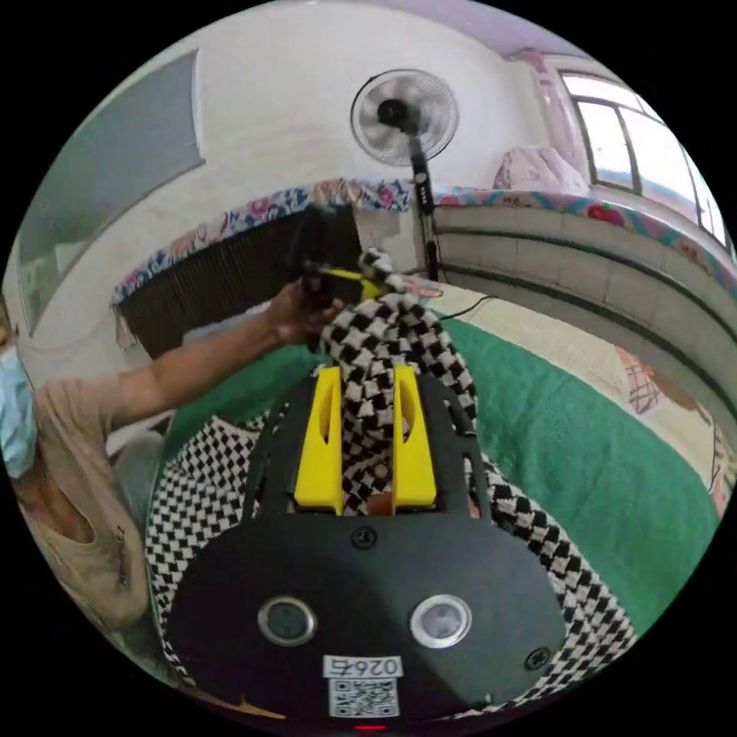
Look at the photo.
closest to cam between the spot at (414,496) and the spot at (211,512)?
spot at (414,496)

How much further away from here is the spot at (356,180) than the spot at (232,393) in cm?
40.1

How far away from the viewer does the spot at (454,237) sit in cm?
116.9

